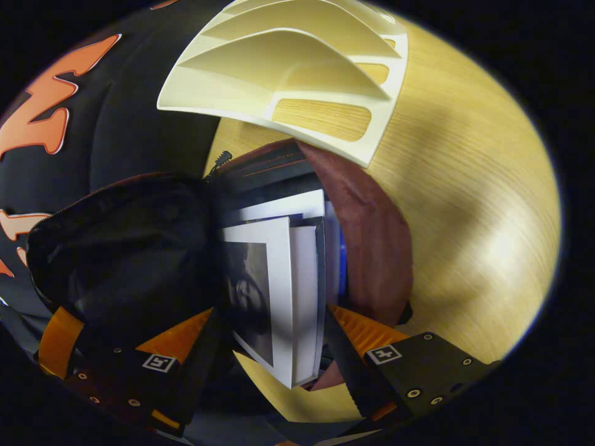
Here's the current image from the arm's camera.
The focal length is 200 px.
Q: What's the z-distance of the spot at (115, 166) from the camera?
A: Approx. 290 millimeters
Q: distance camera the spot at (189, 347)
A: Approx. 74 millimeters
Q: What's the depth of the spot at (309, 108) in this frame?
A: Approx. 207 millimeters
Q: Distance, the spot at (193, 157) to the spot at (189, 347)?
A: Approx. 510 millimeters
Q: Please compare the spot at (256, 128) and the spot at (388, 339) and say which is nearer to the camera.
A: The spot at (388, 339)
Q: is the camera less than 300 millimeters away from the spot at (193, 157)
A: No
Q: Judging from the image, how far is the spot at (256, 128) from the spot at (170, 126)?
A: Approx. 233 millimeters
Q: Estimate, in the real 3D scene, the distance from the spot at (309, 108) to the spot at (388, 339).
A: Approx. 261 millimeters
